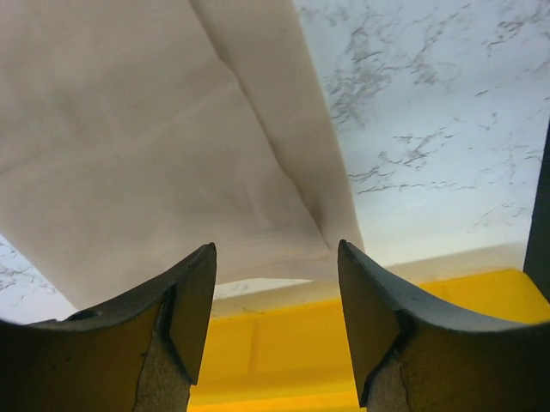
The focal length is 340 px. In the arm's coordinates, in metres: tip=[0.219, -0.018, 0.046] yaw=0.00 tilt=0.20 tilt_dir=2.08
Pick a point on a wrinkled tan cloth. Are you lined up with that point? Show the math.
Wrinkled tan cloth: at (159, 136)
Where the gripper would land: (282, 203)
Gap right in the picture ≈ -0.058 m
Gap up in the picture ≈ 0.035 m
Picture right, in the arm's axes = (cos(yaw), sin(yaw)) = (cos(0.00), sin(0.00)) = (1.000, 0.000)
Picture up, in the arm's axes = (-sin(yaw), cos(yaw)) = (0.000, 1.000)
Move = gap right × picture right + gap up × picture up = -0.058 × (1.000, 0.000) + 0.035 × (0.000, 1.000) = (-0.058, 0.035) m
Target = tip + move = (0.219, -0.018) + (-0.058, 0.035) = (0.161, 0.017) m
Length of the move = √((-0.058)² + 0.035²) = 0.068 m
Lined up (within 0.02 m)? 0.068 ≥ 0.02, so no
